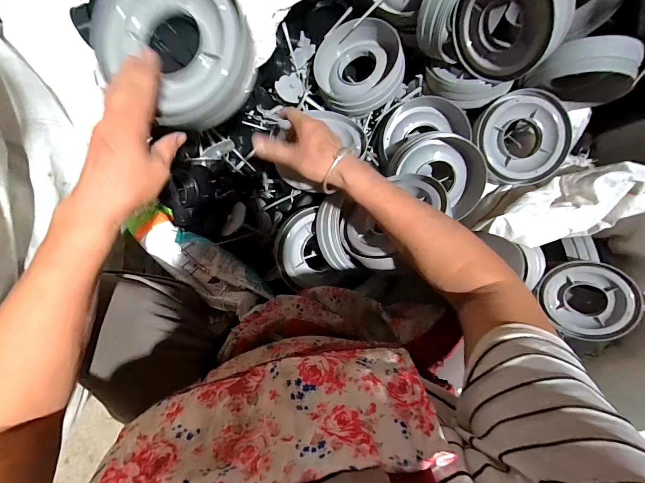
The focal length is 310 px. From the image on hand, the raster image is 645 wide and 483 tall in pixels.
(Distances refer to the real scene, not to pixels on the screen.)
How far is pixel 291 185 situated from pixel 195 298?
241 millimetres

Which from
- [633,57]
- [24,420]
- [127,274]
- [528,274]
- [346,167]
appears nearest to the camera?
[24,420]

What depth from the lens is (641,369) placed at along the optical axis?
66.5 centimetres

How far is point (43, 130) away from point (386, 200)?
505 mm

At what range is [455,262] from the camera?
308 millimetres

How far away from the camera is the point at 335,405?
230 millimetres

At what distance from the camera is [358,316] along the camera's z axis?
47.0 cm

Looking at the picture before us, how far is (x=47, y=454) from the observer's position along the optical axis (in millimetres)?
258

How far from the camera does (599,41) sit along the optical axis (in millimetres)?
478

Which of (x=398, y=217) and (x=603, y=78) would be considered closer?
(x=398, y=217)

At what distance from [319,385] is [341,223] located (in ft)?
0.98

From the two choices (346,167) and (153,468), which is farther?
(346,167)

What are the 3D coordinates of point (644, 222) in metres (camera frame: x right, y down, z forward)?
(0.648, -0.039, 0.640)

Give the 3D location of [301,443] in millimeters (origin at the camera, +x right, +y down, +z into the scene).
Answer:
(-14, 134, 211)

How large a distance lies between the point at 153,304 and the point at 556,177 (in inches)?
28.28

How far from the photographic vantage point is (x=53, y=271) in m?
0.25

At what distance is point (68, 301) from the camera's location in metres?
0.26

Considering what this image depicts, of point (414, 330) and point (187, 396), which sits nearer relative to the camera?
point (187, 396)

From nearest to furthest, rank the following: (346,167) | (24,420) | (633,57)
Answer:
(24,420) → (346,167) → (633,57)

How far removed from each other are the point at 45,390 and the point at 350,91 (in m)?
0.59

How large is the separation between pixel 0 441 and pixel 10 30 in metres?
0.61

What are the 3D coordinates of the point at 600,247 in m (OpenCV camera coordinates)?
(0.646, 0.013, 0.738)

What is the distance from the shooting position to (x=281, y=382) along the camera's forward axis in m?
0.26
